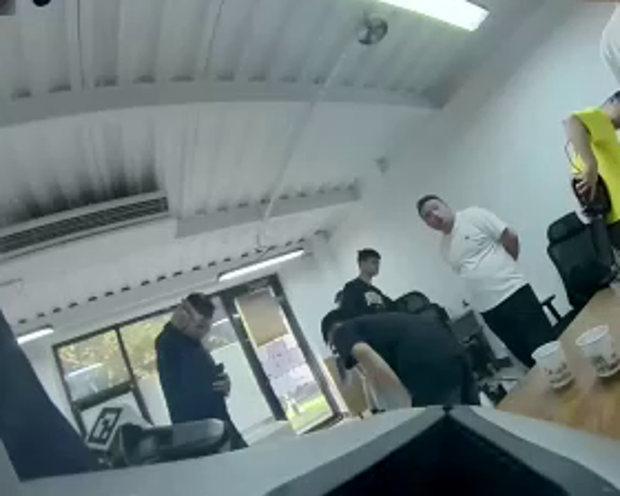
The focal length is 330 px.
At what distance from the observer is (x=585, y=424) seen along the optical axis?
367 mm

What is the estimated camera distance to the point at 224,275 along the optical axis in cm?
442.7

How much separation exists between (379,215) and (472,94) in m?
2.02

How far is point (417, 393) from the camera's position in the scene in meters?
1.17

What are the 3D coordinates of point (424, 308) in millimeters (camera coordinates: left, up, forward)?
(-783, -443, 2256)

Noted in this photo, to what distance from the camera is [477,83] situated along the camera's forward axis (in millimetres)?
2541

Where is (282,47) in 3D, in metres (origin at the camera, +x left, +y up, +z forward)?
(0.254, 1.291, 2.090)

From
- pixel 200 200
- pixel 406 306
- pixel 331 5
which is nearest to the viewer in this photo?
pixel 331 5

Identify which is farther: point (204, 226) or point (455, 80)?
point (204, 226)

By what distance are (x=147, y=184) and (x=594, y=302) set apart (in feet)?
10.59

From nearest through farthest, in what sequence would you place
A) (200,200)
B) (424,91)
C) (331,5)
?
(331,5)
(424,91)
(200,200)

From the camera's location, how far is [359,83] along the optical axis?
103.50 inches

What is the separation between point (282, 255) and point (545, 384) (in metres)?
4.38

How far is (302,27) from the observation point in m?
1.97

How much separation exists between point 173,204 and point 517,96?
327.5 centimetres

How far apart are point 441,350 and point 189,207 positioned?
2.99 meters

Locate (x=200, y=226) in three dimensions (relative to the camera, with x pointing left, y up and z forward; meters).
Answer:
(1.149, 0.212, 3.685)

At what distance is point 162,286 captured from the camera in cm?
481.3

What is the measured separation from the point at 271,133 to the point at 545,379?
2.79 meters

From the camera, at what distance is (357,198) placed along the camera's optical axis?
463.1 cm

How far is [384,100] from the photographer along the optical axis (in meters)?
2.71

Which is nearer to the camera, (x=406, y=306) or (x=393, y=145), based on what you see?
(x=406, y=306)

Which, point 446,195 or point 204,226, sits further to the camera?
point 204,226
